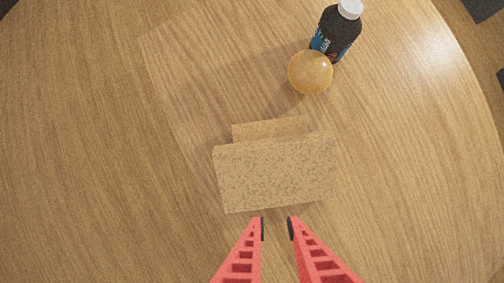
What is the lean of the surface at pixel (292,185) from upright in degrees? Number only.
66
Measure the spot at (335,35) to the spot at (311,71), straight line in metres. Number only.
0.06
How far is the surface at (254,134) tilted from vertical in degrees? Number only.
90
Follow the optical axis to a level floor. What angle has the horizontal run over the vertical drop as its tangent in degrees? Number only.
5
